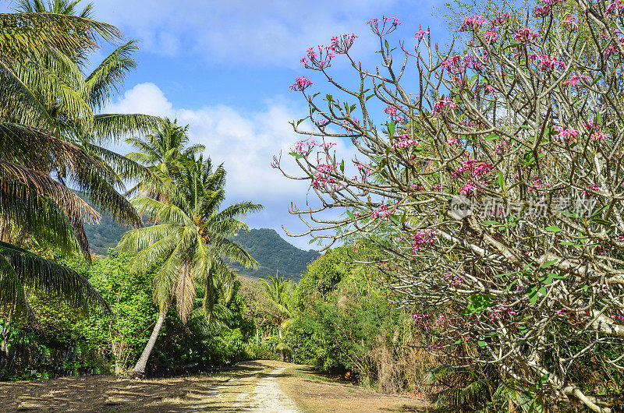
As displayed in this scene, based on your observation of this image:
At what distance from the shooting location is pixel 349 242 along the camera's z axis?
18281mm

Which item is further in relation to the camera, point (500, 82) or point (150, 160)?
point (150, 160)

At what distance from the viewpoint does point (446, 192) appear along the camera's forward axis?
4242 millimetres

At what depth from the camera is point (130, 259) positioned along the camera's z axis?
1909 centimetres

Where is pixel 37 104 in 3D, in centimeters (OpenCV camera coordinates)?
(-577, -216, 898)

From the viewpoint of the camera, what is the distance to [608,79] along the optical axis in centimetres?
408

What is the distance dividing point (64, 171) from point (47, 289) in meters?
3.92

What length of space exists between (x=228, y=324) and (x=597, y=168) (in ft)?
95.5

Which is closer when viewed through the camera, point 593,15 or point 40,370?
point 593,15

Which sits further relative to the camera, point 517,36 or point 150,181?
point 150,181

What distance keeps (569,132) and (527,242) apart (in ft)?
5.00

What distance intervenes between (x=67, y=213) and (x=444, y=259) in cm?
764

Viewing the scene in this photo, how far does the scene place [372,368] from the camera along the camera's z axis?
17.9 metres

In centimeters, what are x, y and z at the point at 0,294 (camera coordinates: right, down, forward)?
(-597, 170, 819)

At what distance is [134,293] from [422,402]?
43.2ft

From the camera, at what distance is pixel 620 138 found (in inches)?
120

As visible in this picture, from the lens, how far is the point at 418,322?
8.95 meters

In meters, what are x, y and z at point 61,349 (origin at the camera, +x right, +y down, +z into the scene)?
(-10.10, 5.77, 17.20)

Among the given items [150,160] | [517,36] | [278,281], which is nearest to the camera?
[517,36]

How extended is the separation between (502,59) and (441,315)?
515cm

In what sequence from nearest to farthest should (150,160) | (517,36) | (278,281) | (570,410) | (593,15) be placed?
(593,15) < (517,36) < (570,410) < (150,160) < (278,281)

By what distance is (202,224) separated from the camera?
2156cm

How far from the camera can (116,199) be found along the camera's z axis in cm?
1155
